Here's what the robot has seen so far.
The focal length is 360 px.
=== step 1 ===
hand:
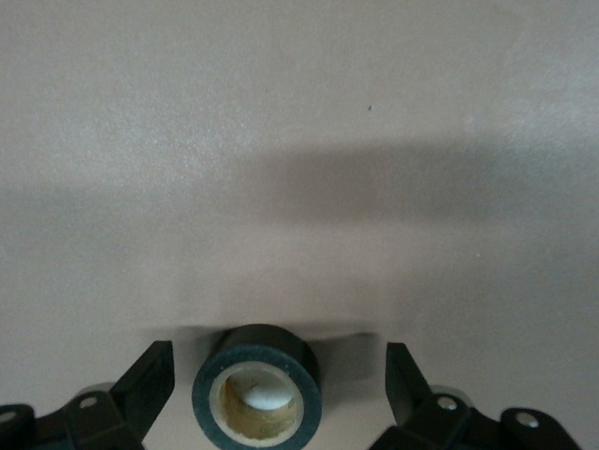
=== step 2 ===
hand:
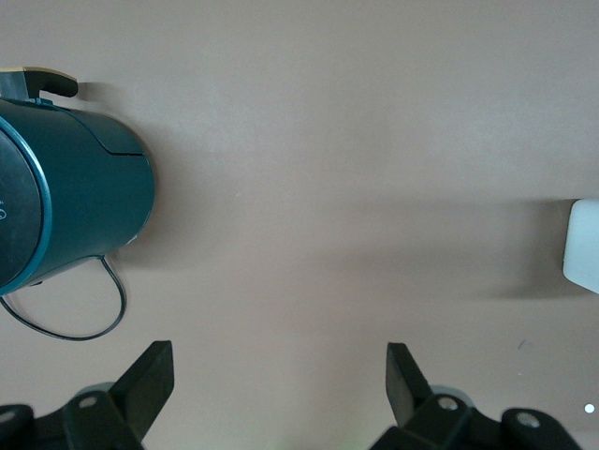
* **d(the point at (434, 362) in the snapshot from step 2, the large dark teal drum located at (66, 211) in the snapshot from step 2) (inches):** 24.4
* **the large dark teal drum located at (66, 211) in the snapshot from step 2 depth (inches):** 15.1
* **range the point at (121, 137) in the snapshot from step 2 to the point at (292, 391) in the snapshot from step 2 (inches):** 20.5
